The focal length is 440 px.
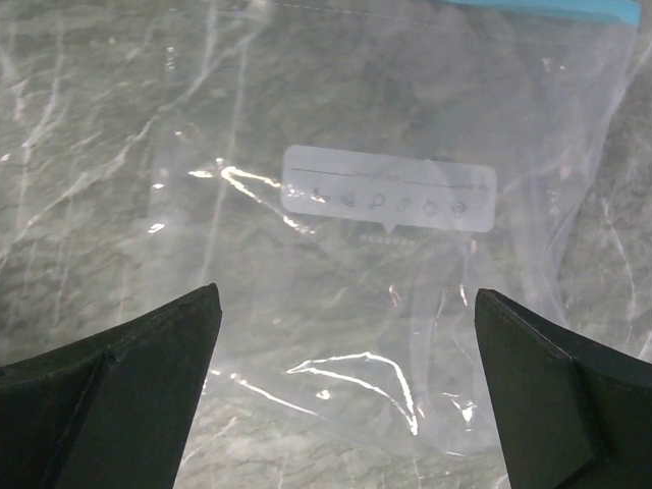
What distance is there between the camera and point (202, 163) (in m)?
0.26

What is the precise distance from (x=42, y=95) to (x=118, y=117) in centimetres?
4.1

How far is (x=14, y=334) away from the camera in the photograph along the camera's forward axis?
0.27 meters

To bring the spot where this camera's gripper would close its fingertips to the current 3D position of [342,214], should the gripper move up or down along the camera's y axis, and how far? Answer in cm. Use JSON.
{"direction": "up", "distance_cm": 3.6}

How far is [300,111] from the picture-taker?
10.09 inches

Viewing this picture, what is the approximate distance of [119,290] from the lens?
0.27m

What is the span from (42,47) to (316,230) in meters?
0.18

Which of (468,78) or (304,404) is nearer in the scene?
(468,78)

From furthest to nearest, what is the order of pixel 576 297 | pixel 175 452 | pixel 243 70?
pixel 576 297, pixel 243 70, pixel 175 452

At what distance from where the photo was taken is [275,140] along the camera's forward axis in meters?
0.26

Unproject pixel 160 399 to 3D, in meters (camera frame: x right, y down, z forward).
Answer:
(-0.040, 0.038, 0.111)

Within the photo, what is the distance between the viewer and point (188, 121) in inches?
10.08

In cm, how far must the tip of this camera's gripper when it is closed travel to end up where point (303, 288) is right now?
12.1

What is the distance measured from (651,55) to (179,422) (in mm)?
323

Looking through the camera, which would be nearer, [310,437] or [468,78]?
[468,78]

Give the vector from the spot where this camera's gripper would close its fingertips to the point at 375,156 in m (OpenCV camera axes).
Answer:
(0.022, -0.070, 0.111)

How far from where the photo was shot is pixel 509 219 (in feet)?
0.87

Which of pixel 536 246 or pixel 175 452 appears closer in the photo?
pixel 175 452

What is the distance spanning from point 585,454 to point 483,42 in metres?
0.24

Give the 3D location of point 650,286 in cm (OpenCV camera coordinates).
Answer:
(21.6, 2.8, 27.4)

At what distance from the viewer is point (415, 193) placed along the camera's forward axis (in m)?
0.26

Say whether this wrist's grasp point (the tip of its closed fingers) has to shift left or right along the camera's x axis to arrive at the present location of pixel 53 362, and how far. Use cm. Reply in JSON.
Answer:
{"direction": "left", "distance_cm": 5.9}

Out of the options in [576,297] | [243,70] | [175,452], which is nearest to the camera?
[175,452]

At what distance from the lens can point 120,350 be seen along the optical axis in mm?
94

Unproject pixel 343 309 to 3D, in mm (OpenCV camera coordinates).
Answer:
(11, 39, 270)

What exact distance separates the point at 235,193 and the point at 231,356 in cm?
9.8

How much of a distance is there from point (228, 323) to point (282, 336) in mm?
33
